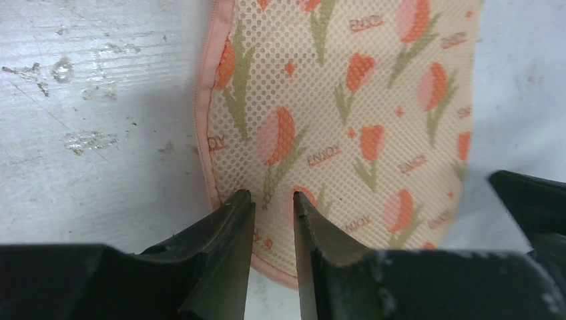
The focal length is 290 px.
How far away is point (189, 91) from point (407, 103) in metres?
0.15

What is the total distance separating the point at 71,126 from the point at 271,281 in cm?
14.9

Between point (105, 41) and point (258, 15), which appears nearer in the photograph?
point (105, 41)

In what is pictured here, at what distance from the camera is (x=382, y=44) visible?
187 mm

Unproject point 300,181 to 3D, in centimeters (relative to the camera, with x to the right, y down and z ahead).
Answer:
(1.1, 1.0, 17.2)

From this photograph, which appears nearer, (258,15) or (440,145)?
(258,15)

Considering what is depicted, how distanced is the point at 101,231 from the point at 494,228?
36.8cm

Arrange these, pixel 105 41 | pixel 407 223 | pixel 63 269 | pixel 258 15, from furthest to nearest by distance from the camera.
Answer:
1. pixel 407 223
2. pixel 258 15
3. pixel 105 41
4. pixel 63 269

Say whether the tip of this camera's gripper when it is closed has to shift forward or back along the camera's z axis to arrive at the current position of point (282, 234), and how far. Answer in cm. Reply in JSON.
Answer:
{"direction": "forward", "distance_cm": 2.6}

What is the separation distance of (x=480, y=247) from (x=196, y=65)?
33.5cm

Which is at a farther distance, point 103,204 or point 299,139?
point 299,139

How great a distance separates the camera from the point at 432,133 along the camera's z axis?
20.9cm

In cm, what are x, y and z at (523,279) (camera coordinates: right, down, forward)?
(2.6, 1.3, 3.1)

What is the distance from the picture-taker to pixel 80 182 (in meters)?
0.14

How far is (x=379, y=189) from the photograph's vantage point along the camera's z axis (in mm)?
192

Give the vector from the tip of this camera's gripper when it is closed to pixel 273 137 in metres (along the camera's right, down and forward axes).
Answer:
(0.001, -0.032, 0.017)

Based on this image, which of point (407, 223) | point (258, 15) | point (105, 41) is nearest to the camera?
point (105, 41)

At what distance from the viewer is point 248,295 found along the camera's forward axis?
0.632ft

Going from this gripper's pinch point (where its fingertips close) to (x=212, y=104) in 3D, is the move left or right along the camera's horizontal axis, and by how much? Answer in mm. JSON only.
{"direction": "left", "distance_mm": 31}

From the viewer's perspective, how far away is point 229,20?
14.8 centimetres

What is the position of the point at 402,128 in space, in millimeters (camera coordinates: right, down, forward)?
(86, -25, 204)

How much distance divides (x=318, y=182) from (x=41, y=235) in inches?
5.66

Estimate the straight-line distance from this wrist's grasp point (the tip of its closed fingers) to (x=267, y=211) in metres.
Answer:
0.02

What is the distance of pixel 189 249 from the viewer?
7.4 cm

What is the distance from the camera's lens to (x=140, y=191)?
0.493ft

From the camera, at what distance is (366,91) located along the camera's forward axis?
189 mm

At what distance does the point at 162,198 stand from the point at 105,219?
29mm
